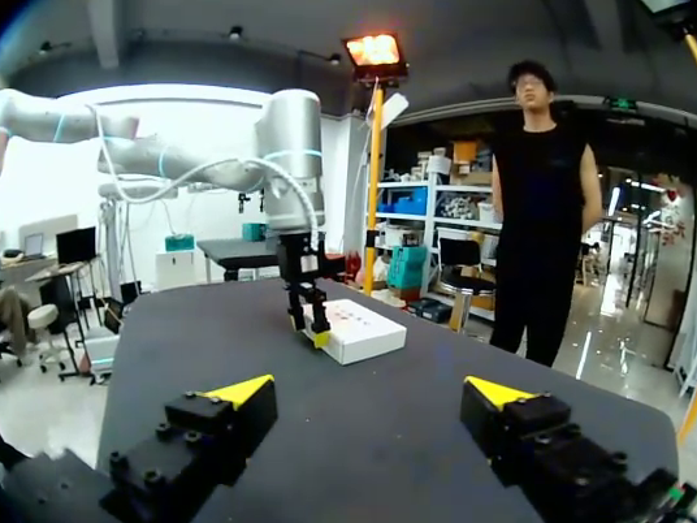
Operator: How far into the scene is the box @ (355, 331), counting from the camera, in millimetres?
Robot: 473
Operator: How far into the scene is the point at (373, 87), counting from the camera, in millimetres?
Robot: 1123
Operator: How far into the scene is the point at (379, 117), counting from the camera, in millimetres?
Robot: 1123
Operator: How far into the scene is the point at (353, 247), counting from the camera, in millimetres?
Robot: 3994
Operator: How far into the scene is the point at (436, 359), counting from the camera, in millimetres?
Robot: 464
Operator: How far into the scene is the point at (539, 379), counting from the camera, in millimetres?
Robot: 365
